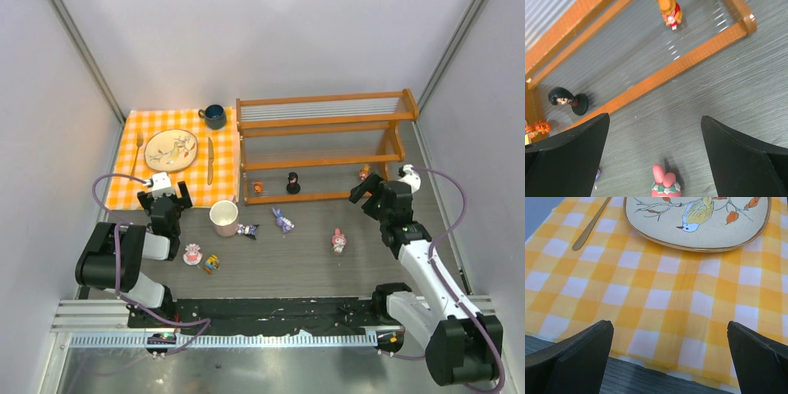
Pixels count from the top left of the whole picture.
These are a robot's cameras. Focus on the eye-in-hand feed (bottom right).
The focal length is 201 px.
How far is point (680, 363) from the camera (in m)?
0.183
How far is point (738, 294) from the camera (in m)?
0.219
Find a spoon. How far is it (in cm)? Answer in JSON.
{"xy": [593, 222], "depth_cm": 28.0}
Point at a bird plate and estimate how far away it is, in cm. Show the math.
Position in the image: (697, 212)
Opposite edges: (625, 215), (768, 215)
Apparent size = 768 - 625 = 143 px
Actual size ≈ 18.2 cm
Depth = focal length × actual size / apparent size = 201 × 18.2 / 143 = 25.6 cm
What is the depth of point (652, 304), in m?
0.212
